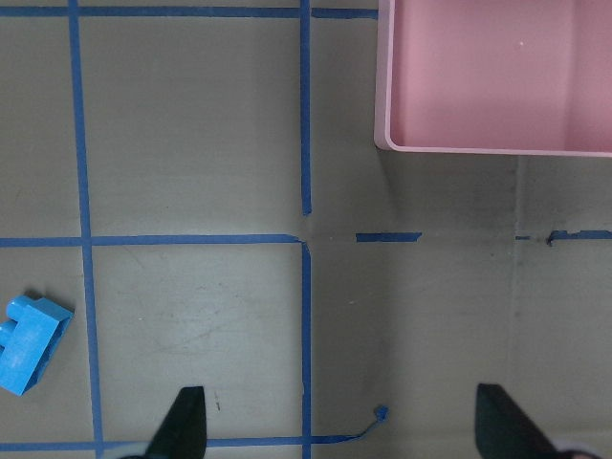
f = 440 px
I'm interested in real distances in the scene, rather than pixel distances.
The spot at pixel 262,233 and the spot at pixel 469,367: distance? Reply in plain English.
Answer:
Somewhere around 289 millimeters.
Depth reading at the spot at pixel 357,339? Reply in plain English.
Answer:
Depth: 512 millimeters.
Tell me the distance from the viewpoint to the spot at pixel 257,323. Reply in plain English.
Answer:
It's about 505 millimeters away.
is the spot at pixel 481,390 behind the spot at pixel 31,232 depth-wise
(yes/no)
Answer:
No
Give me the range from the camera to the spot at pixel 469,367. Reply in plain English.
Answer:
Its depth is about 521 millimeters.
